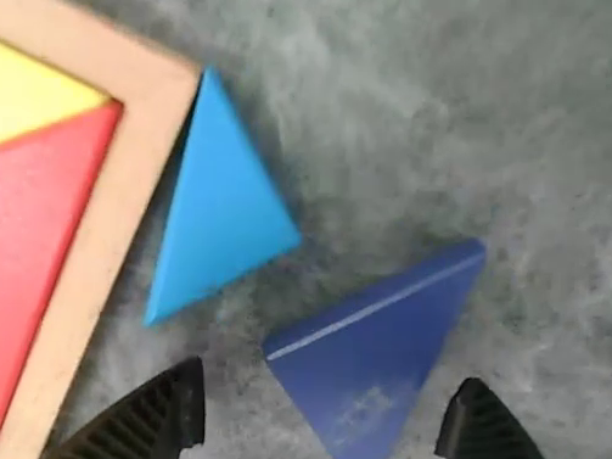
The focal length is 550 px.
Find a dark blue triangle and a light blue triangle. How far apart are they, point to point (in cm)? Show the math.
Dark blue triangle: at (377, 354), depth ≈ 11.6 cm
Light blue triangle: at (218, 207), depth ≈ 10.1 cm
Offset across the image ≈ 4.4 cm
Depth offset = 11.6 - 10.1 = 1.5 cm
Straight-line distance = √(offset across the image² + depth offset²) = √(4.4² + 1.5²) = 4.6 cm
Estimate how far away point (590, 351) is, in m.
0.122
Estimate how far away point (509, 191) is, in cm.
10.8
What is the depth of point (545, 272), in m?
0.114
